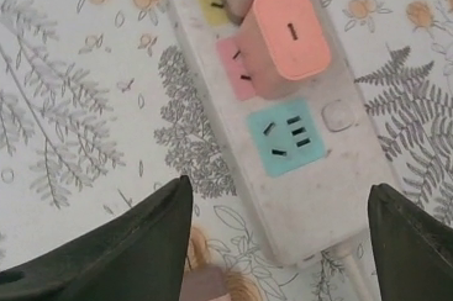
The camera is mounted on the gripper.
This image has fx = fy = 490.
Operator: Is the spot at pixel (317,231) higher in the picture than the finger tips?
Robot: No.
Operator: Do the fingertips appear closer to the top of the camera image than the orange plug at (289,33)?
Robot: No.
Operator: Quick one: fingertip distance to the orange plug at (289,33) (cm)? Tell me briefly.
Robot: Approximately 9.1 centimetres.
